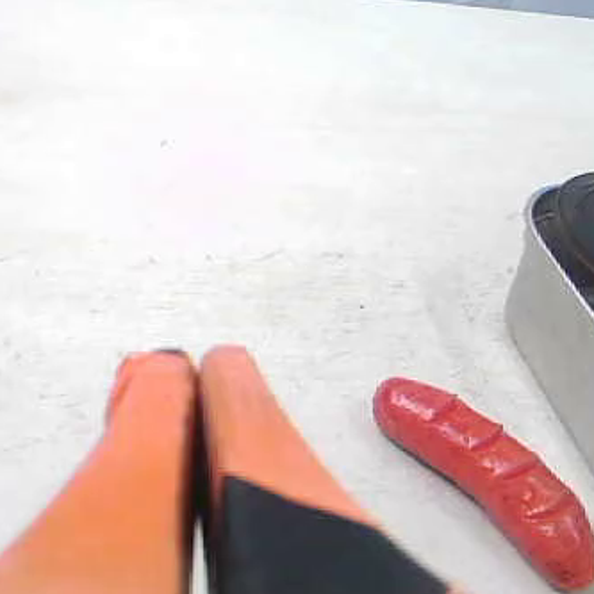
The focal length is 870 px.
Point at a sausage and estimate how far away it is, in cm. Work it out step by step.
Pixel: (448, 436)
Opposite edges: (473, 498), (522, 444)
Size in pixels = sqrt((522 - 473)^2 + (498 - 444)^2) = 73 px
Actual size ≈ 2.7 cm
Depth = focal length * actual size / size in pixels = 870 * 2.7 / 73 = 32.2 cm
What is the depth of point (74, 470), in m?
0.32
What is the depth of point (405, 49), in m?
0.64
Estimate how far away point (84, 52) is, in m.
0.56
